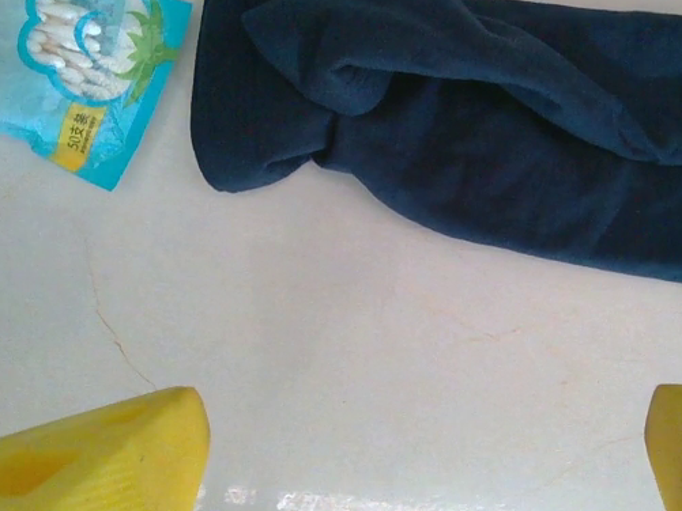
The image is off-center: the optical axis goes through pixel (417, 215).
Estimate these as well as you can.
Prompt: Compute the offset of the blue packet from the fingertips (where they meet when closed) in the camera frame, x right, y down, z forward, in centimetres.
Response: (-15.0, -11.0, 14.0)

